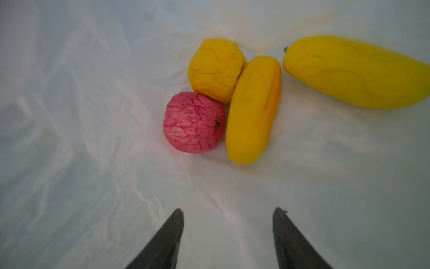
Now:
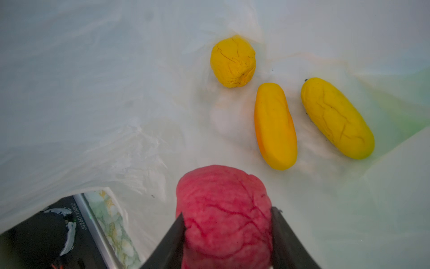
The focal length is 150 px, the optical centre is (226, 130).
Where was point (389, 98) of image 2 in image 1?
out of view
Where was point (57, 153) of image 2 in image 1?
[80, 167]
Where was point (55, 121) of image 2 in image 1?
[79, 138]
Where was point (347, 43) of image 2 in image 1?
out of view
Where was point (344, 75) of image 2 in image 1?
[395, 28]
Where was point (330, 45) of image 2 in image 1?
out of view
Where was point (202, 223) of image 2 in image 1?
moved
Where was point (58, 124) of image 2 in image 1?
[81, 140]
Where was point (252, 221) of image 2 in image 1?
moved
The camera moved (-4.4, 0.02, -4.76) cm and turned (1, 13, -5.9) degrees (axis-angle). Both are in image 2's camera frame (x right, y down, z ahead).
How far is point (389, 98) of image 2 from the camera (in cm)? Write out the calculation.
Match in image 1: out of view, so can't triangulate
Depth by eye: about 24.1 cm
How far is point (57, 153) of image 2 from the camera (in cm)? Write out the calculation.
Match in image 1: (80, 167)
Lens distortion: small
With the camera's turn undone = (80, 167) rotated by (-1, -13, 5.9) degrees = (-13, 160)
Disparity in x = -13 - 57 = -70 px
Pixels from centre = -13 - 226 = -239 px
Depth = (focal length * move right - pixels from centre * move ahead) / disparity = (150 * (-4.4) - (-239) * (-4.76)) / (-70) = (-660 - 1137.64) / (-70) = -1797.64 / (-70) = 25.7 cm
